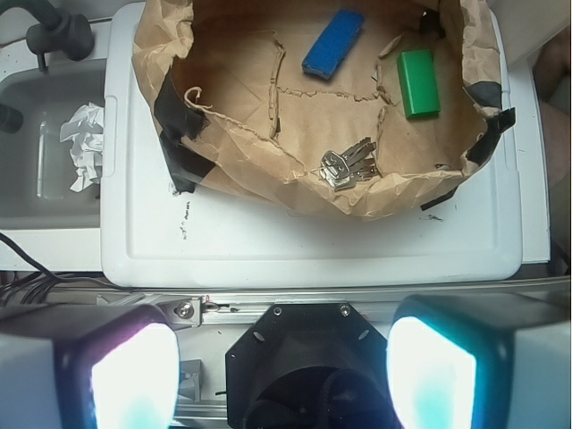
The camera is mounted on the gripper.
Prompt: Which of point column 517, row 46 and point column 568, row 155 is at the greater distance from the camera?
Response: Point column 568, row 155

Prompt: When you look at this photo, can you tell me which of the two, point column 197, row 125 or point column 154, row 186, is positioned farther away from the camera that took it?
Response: Point column 154, row 186

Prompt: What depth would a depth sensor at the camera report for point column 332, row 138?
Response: Around 28.2 cm

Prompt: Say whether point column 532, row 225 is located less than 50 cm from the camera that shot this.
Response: Yes

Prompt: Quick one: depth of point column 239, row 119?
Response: Around 28.0 cm

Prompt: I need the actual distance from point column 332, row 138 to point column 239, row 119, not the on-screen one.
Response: Around 9.1 cm

